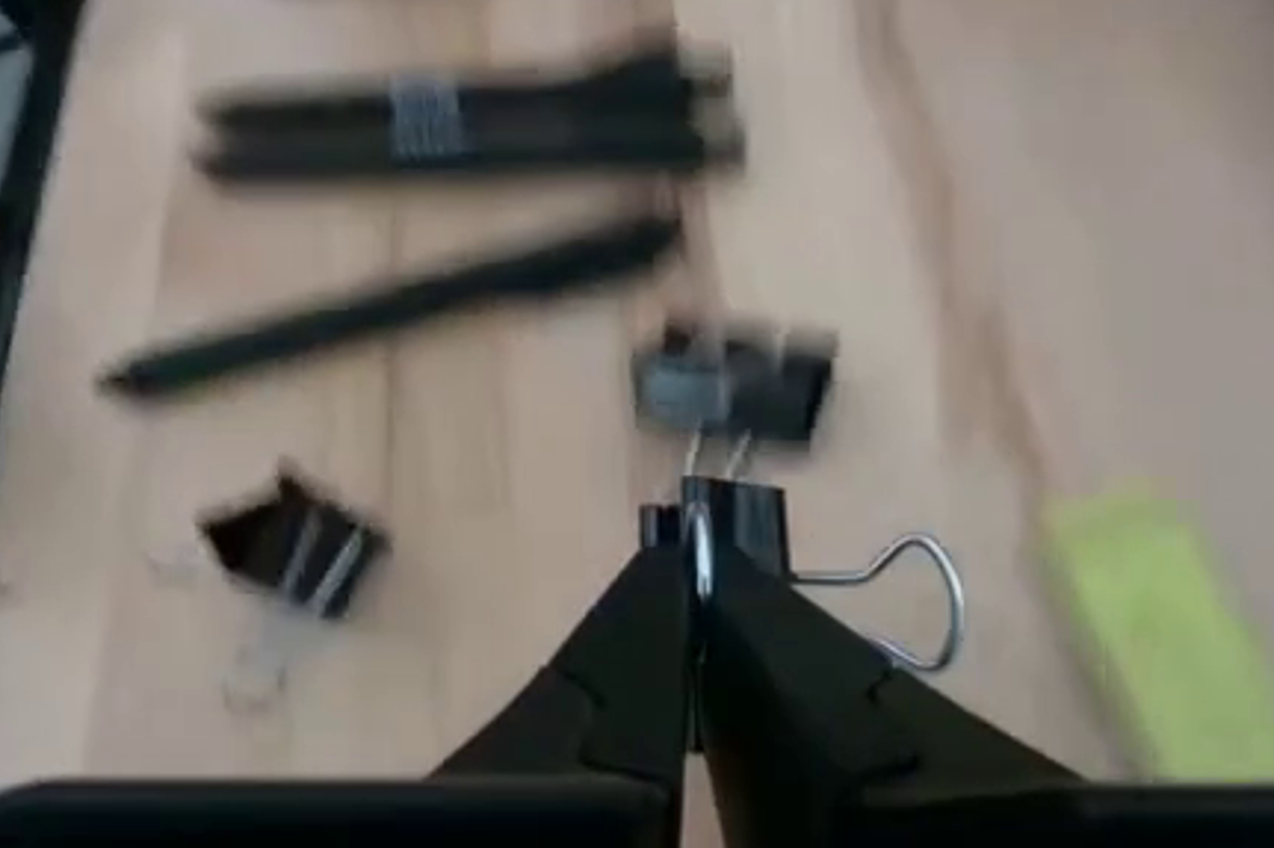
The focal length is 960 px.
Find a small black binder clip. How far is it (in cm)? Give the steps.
Pixel: (294, 545)
Endpoints: (262, 585), (317, 498)
Apparent size = sqrt((317 - 262)**2 + (585 - 498)**2) = 103 px
Physical size ~ 1.7 cm
Distance from the camera = focal length * physical size / apparent size = 960 * 1.7 / 103 = 15.8 cm
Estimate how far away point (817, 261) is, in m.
0.18
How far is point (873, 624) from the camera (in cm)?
15.5
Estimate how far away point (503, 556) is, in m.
0.18
